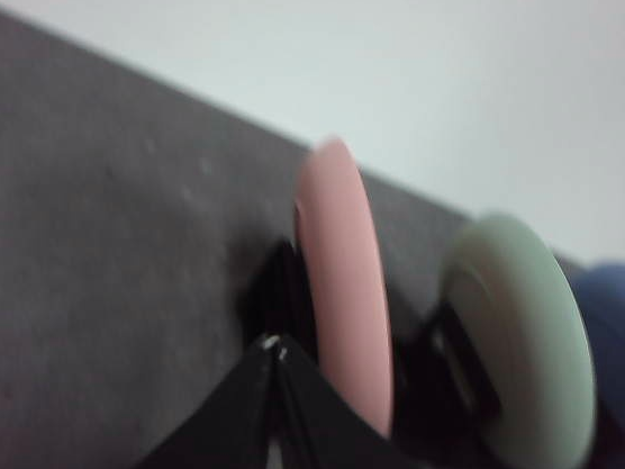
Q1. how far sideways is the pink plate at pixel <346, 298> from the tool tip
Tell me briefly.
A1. Approximately 3.5 centimeters to the right.

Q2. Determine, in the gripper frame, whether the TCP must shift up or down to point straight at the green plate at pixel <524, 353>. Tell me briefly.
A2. It's down in the gripper's frame.

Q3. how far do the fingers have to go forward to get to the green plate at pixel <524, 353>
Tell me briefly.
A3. That'd be 16.5 centimeters.

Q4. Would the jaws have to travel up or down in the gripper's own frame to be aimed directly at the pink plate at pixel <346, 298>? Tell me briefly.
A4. Go down.

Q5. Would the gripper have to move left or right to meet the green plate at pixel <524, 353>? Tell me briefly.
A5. The answer is right.

